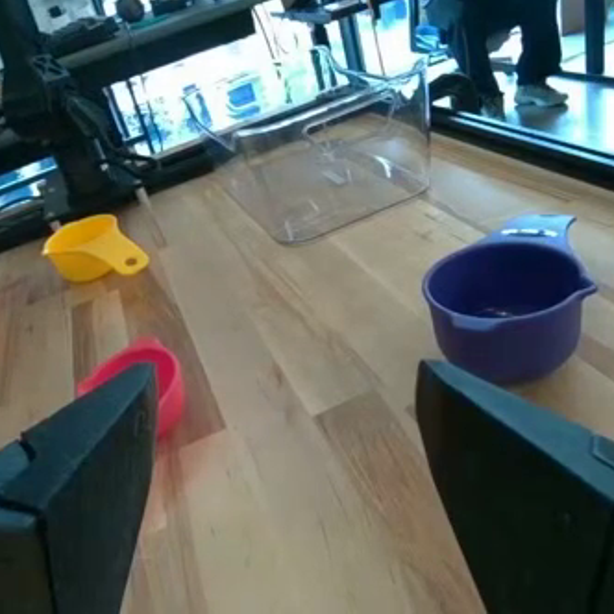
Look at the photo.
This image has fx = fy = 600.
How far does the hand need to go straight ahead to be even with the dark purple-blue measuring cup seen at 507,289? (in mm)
Approx. 217 millimetres.

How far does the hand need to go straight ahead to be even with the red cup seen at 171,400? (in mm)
Approx. 194 millimetres.

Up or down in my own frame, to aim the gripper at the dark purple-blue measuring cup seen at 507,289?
Down.

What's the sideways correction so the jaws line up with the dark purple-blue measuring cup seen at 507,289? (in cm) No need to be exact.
Right by 14 centimetres.

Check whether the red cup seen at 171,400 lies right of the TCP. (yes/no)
No.

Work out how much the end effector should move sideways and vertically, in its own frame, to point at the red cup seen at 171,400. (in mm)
Left by 49 millimetres and down by 122 millimetres.

